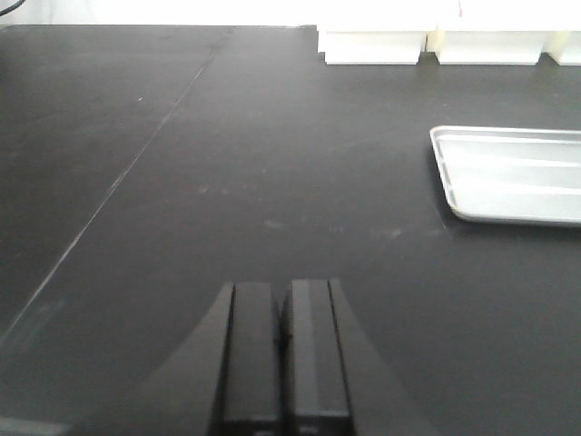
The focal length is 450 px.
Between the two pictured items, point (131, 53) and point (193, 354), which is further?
point (131, 53)

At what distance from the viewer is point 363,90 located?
0.584m

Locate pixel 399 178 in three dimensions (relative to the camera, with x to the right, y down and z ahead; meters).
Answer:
(0.108, -0.019, 0.410)

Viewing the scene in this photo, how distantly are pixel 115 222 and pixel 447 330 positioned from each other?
10.40 inches

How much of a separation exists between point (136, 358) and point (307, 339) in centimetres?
21.1

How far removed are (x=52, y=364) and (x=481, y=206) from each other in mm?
330

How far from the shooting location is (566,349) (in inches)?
10.32

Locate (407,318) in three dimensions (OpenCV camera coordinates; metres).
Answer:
(0.079, 0.075, 0.283)

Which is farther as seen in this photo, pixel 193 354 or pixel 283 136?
pixel 283 136

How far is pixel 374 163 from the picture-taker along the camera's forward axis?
0.433 m

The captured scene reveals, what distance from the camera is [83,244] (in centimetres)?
35.0

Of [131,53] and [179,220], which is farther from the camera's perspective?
[131,53]

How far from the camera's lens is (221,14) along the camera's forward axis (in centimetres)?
87.1

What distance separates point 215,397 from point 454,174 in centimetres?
37.8

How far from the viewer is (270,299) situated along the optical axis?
0.105m

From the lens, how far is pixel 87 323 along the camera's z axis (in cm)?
28.8

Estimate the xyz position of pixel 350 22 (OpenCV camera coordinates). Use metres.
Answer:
(0.094, -0.241, 0.611)

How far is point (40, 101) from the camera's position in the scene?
0.586 metres

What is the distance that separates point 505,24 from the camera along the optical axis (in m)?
0.567

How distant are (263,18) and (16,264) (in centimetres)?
68.0

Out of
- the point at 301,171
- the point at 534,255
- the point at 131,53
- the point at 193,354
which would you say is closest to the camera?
the point at 193,354

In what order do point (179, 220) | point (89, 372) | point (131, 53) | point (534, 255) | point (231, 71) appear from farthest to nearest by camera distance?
point (131, 53), point (231, 71), point (179, 220), point (534, 255), point (89, 372)

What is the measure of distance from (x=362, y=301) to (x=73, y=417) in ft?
0.591
